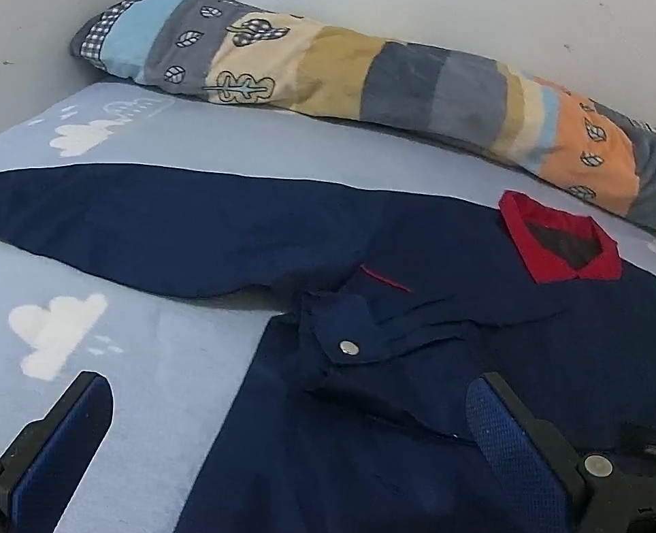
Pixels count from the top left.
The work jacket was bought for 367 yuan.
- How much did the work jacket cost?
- The work jacket cost 367 yuan.
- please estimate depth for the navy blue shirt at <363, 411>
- 26.5 cm
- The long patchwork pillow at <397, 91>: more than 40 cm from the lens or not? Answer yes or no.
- Yes
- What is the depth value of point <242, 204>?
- 44.7 cm
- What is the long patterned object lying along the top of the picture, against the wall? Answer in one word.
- Pillow
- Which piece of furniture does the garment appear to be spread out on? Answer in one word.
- Bed
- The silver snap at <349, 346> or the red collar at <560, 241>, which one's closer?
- The silver snap
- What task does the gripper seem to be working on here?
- Folding or arranging clothing
